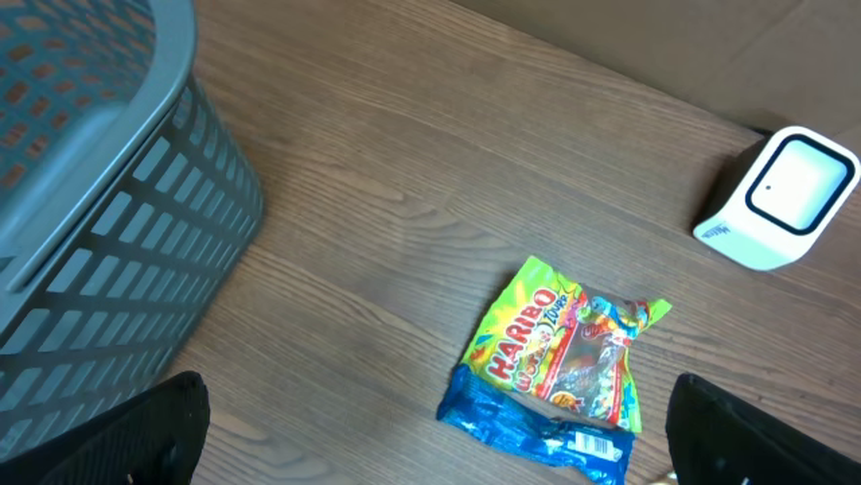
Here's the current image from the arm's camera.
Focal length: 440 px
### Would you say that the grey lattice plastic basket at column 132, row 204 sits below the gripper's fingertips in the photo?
no

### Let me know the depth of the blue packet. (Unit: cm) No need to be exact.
40

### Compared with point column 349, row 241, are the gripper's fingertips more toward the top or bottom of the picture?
bottom

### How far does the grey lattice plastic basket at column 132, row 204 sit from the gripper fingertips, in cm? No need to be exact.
23

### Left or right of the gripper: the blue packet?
right

